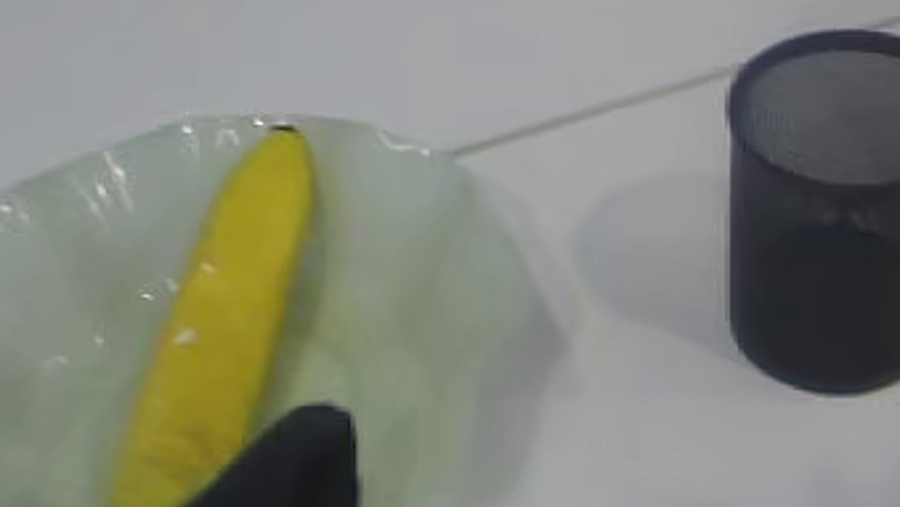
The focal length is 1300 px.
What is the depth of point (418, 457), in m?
0.439
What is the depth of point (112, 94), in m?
0.608
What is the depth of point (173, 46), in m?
0.633
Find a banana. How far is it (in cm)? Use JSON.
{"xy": [195, 407], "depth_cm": 41.9}
